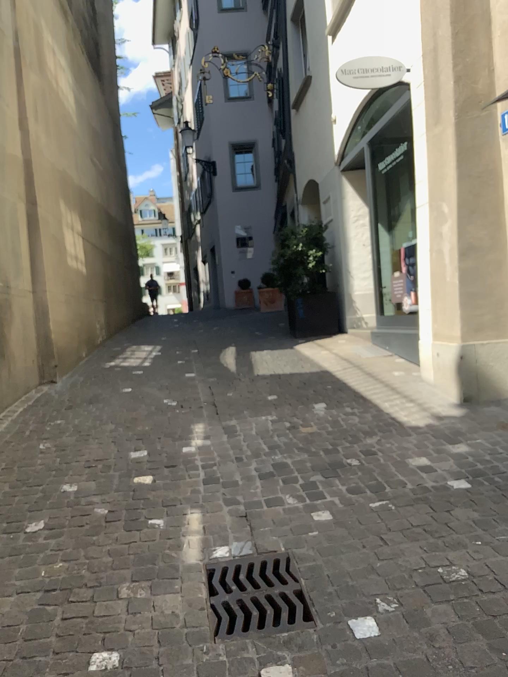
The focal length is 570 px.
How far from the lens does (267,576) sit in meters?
2.33

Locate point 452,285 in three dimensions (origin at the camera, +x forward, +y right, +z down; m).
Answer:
(4.28, 1.49, -0.38)

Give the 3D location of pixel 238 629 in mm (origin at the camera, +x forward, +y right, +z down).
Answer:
(2039, -61, 1056)

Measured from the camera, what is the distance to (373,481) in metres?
3.08

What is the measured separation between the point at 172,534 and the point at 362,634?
1.07 metres

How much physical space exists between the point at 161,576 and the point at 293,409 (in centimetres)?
226

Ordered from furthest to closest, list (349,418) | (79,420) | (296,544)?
(79,420), (349,418), (296,544)

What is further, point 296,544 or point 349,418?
point 349,418

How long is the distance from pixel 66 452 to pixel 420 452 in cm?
229

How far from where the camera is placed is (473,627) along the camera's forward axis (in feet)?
6.31

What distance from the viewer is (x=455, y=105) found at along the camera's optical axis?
4289 mm

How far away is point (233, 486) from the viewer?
3.16 metres

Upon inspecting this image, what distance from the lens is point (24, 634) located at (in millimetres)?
2020

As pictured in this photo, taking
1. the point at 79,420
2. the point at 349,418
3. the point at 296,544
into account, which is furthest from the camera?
the point at 79,420

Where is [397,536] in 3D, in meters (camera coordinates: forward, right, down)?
(2.50, 0.63, 0.89)

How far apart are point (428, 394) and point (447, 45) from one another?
2670 mm

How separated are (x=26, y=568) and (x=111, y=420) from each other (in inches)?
79.4

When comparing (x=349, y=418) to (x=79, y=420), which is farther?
(x=79, y=420)

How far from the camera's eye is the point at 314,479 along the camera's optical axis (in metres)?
3.18

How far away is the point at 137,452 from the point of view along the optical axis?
12.2ft

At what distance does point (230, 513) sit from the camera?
113 inches

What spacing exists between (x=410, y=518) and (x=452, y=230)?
2.44 metres
